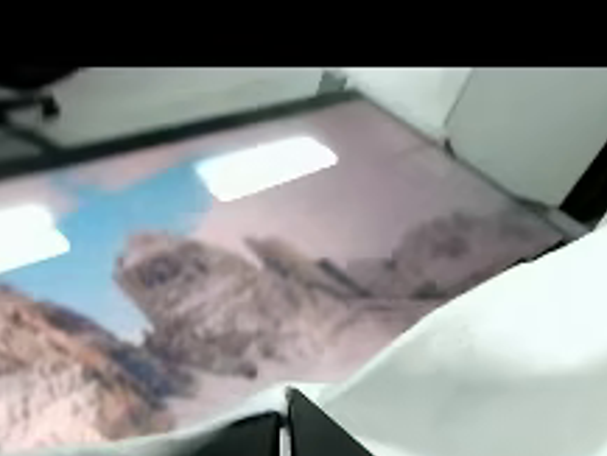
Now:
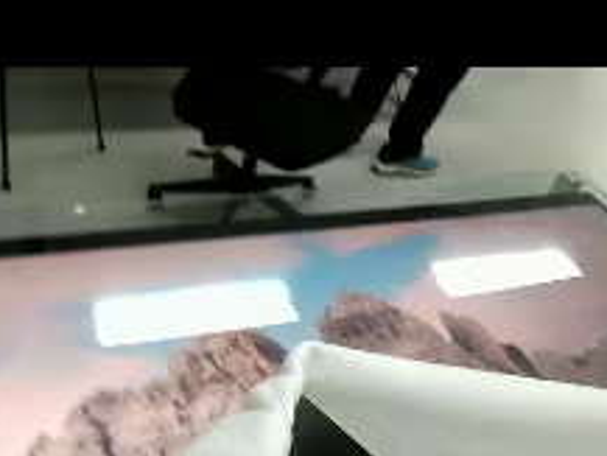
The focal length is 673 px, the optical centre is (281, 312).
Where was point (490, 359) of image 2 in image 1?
[307, 280]
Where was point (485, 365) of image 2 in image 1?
[304, 288]
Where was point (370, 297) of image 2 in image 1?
[165, 236]
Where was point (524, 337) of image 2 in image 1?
[332, 248]
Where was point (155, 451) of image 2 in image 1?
out of view
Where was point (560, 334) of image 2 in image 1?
[365, 238]
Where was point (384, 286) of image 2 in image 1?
[177, 218]
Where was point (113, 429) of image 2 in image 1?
out of view
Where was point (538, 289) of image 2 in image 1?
[333, 195]
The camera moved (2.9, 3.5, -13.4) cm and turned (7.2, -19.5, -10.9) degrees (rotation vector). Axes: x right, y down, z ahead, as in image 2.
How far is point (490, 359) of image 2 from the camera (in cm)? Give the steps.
Match in image 1: (307, 280)
Lens distortion: small
Corrected for the turn = (307, 280) rotated by (-7.2, 19.5, 10.9) degrees = (546, 395)
Shift in x = 546 - 490 = 56 px
Pixels from centre = 546 - 281 = 265 px
Depth = (focal length * move right - pixels from centre * move ahead) / shift = (673 * 2.9 - 265 * (-13.4)) / 56 = (1951.7 - (-3551)) / 56 = 5502.7 / 56 = 98.3 cm
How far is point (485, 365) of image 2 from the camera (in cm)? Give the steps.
Match in image 1: (304, 288)
Lens distortion: small
Corrected for the turn = (304, 288) rotated by (-7.2, 19.5, 10.9) degrees = (541, 403)
Shift in x = 541 - 485 = 56 px
Pixels from centre = 541 - 281 = 260 px
Depth = (focal length * move right - pixels from centre * move ahead) / shift = (673 * 2.9 - 260 * (-13.4)) / 56 = (1951.7 - (-3484)) / 56 = 5435.7 / 56 = 97.1 cm
